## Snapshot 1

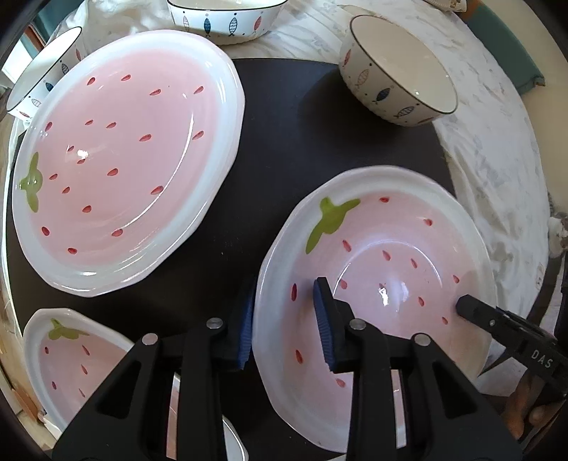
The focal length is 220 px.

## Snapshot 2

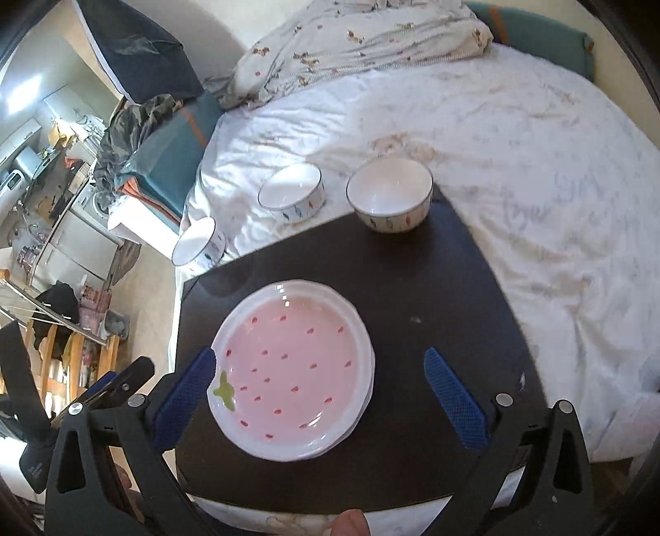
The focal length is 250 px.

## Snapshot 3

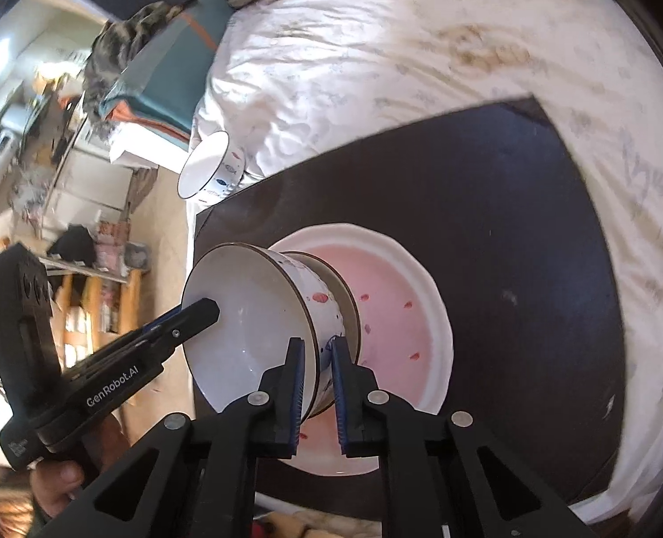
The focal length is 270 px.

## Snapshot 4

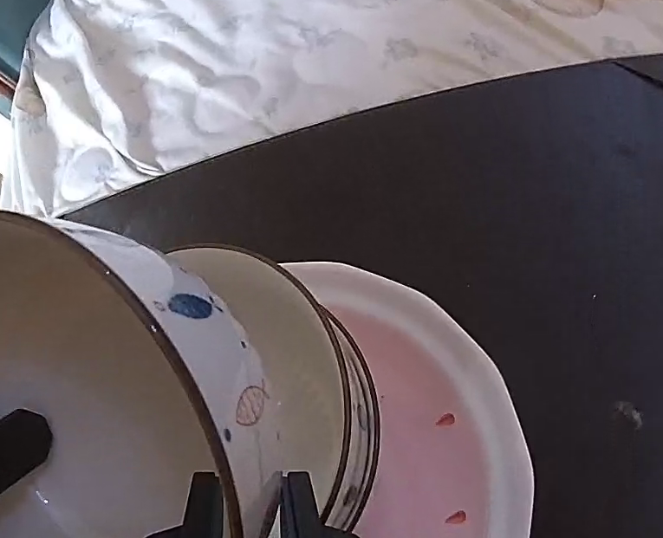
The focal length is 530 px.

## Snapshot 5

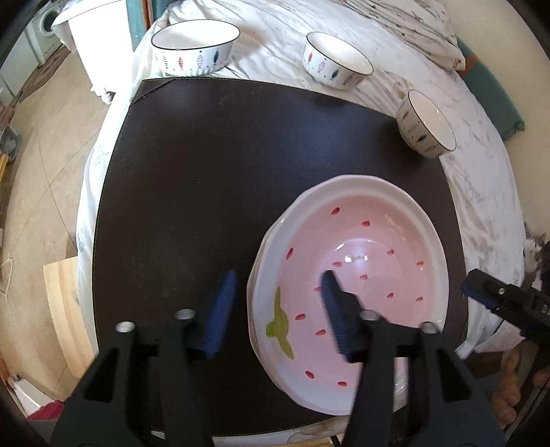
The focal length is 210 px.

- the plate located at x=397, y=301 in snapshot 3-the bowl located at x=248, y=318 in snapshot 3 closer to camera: The bowl
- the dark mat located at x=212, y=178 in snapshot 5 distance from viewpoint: 179 mm
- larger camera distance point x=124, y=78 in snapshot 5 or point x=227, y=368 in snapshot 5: Point x=124, y=78 in snapshot 5
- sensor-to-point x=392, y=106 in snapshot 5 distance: 296 mm
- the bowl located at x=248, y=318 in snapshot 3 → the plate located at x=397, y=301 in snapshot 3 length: 106 mm
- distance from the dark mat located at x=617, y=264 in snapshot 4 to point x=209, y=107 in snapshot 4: 276 mm
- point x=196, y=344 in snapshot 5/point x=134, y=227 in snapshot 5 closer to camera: Point x=196, y=344 in snapshot 5
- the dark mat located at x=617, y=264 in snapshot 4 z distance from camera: 224 mm
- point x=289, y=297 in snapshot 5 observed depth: 142 mm
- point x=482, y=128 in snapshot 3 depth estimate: 213 mm
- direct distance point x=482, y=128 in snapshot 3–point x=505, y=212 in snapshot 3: 92 mm
